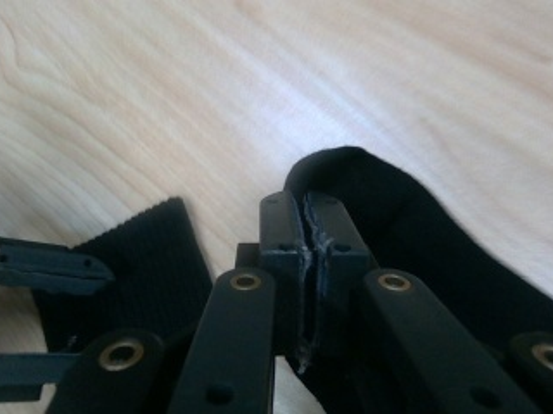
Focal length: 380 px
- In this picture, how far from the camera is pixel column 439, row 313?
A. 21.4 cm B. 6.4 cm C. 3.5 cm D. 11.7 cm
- B. 6.4 cm
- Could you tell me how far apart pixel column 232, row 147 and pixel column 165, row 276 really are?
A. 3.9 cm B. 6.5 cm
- B. 6.5 cm
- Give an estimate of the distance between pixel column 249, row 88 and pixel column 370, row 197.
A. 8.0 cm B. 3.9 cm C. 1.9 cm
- A. 8.0 cm
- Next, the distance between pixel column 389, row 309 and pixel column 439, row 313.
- 0.8 cm
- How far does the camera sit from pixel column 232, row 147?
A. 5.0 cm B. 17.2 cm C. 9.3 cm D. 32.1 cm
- B. 17.2 cm
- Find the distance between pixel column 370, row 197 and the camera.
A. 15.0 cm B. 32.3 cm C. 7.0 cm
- A. 15.0 cm
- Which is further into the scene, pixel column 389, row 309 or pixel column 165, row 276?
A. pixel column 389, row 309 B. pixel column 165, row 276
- B. pixel column 165, row 276
